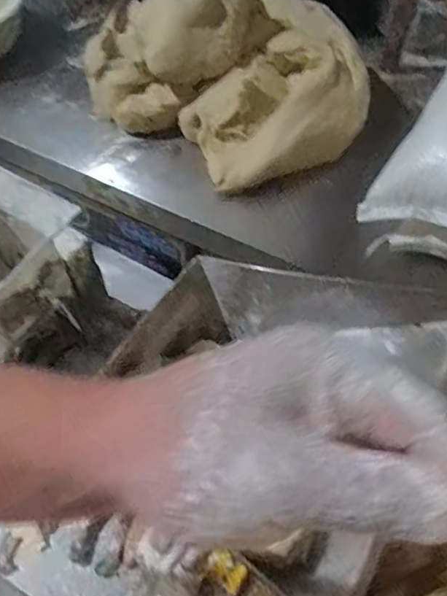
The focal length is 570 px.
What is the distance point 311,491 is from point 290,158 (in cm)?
65.3

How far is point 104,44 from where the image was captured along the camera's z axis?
805 mm

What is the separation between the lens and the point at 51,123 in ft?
2.964

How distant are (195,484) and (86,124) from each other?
2.720 ft

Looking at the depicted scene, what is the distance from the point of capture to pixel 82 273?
0.613 m

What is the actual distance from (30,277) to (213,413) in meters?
0.340

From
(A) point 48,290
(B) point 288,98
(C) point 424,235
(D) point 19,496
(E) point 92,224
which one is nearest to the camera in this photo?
(D) point 19,496

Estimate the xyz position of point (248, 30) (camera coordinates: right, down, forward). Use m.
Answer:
(0.035, -0.378, 0.813)

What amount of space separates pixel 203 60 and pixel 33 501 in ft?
2.317

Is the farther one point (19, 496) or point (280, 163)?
point (280, 163)

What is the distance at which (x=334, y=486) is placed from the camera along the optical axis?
6.14 inches

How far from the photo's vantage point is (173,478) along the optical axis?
0.159 metres

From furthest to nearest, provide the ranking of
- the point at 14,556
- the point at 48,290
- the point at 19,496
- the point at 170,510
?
the point at 14,556 → the point at 48,290 → the point at 19,496 → the point at 170,510

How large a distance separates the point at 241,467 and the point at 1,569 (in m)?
0.583

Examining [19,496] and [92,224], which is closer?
[19,496]

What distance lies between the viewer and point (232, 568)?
0.434 metres

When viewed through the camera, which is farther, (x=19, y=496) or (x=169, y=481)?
(x=19, y=496)

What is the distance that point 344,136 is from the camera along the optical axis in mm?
783

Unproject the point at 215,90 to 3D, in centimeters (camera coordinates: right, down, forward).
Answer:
(-1.1, -28.2, 78.1)

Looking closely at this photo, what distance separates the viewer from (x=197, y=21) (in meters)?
0.745

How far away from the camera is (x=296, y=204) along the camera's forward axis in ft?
2.869

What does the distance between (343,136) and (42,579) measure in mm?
660

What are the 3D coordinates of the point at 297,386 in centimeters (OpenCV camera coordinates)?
(2.3, 2.7, 17.2)
